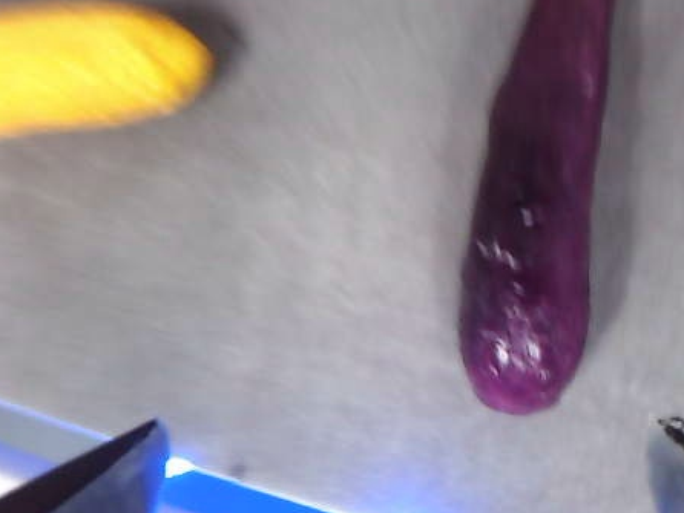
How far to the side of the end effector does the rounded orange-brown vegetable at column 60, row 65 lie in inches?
Something like 4.7 inches left.

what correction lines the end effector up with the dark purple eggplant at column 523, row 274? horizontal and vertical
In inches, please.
Adjust 1.2 inches right and 0.3 inches up.

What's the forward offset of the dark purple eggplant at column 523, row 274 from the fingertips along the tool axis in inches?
Close to 3.3 inches.

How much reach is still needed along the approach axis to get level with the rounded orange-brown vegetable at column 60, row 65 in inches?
About 5.6 inches, forward only.

